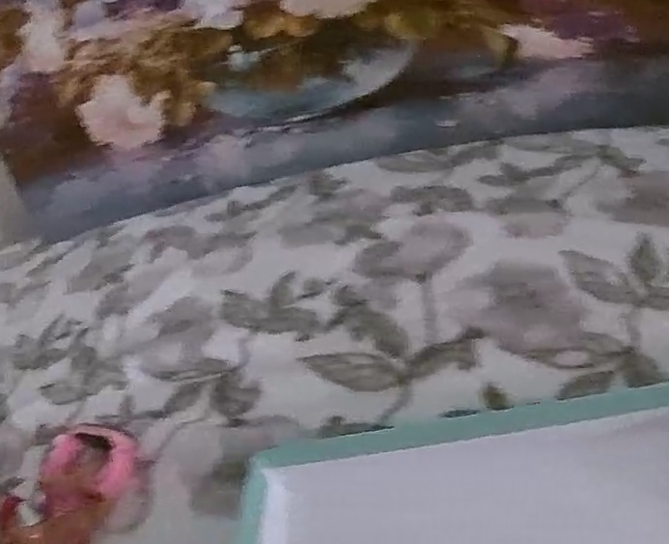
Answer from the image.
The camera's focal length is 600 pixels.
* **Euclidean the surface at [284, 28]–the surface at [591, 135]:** 0.239 m
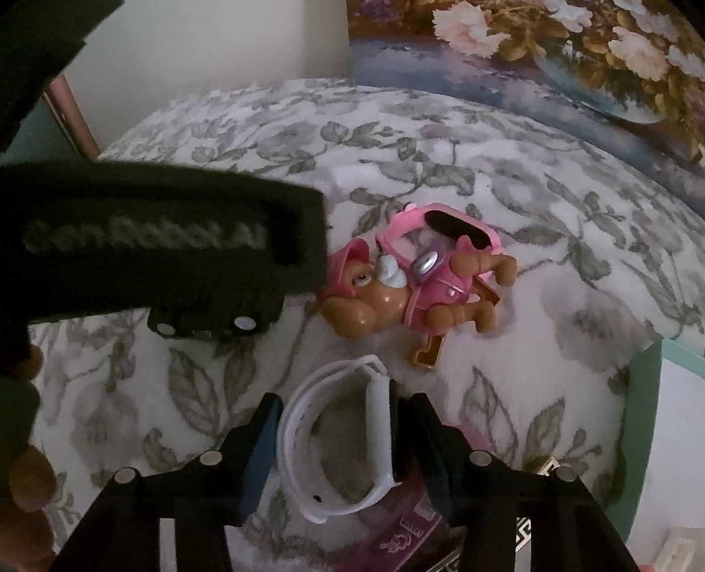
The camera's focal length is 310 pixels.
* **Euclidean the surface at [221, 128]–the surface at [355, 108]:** 0.169 m
